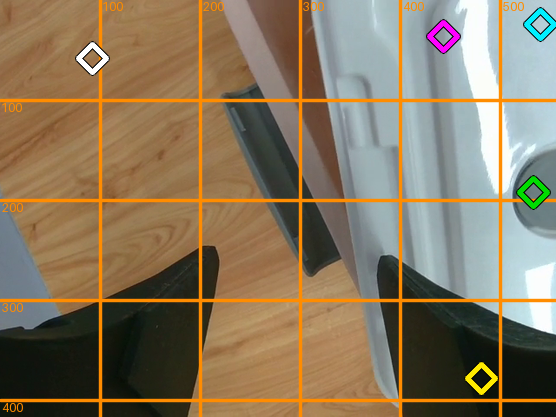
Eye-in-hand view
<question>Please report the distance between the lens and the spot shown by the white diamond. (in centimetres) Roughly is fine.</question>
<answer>35 centimeters</answer>
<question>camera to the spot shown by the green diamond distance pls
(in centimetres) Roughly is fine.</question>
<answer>14 centimeters</answer>
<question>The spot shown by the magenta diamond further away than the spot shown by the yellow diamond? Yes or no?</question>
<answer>Yes</answer>
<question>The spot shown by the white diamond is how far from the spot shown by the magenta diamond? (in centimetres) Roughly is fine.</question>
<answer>32 centimeters</answer>
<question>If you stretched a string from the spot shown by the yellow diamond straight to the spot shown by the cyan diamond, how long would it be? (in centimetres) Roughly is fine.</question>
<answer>13 centimeters</answer>
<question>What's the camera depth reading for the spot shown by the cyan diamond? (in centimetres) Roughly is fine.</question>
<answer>13 centimeters</answer>
